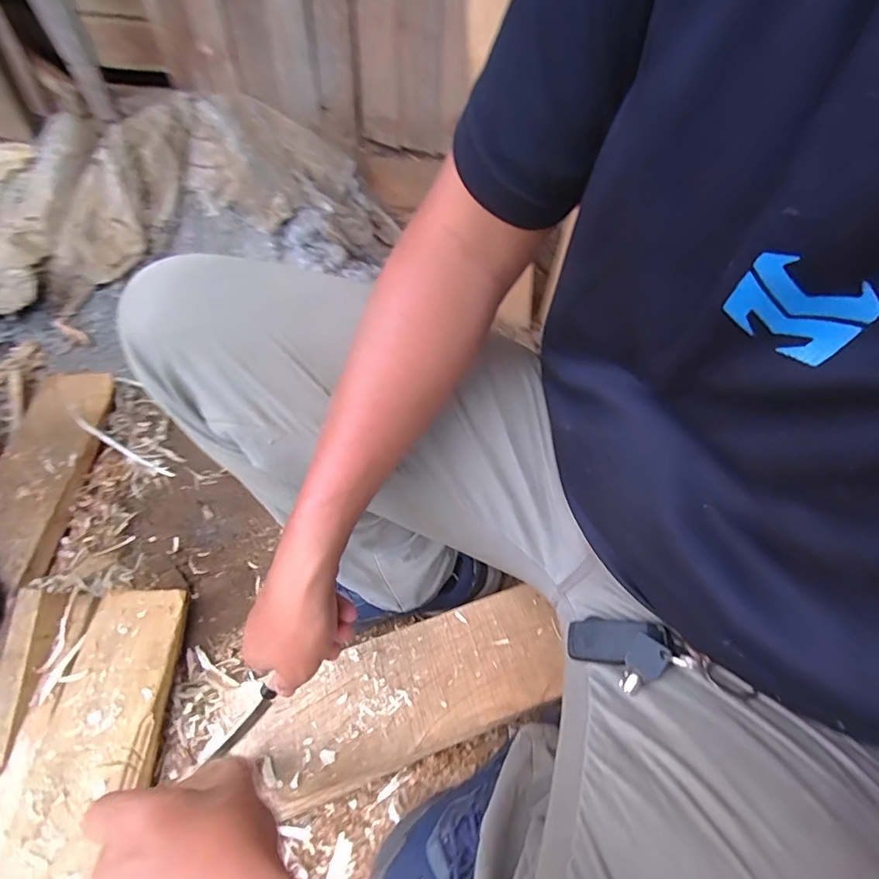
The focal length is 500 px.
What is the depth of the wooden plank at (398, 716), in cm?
52.0
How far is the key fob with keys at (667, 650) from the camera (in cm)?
32.7
